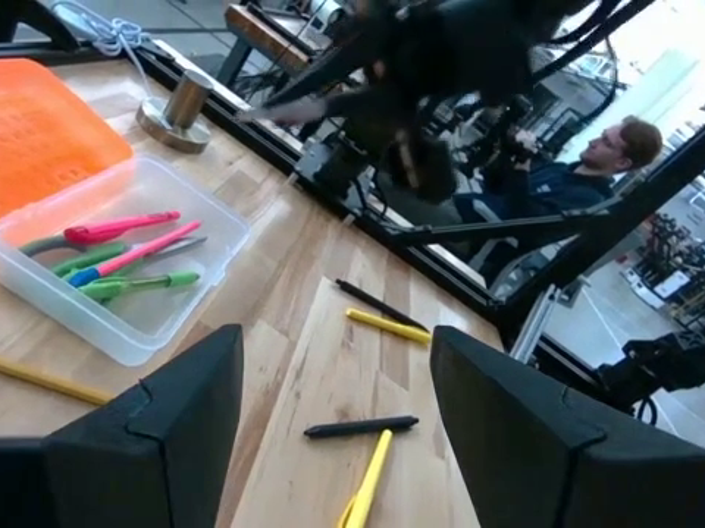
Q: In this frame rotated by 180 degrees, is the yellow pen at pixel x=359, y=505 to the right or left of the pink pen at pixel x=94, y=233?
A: left
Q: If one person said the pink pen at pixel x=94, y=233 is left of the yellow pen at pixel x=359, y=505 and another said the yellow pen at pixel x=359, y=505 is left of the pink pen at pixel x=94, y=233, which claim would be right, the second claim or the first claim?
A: the first claim
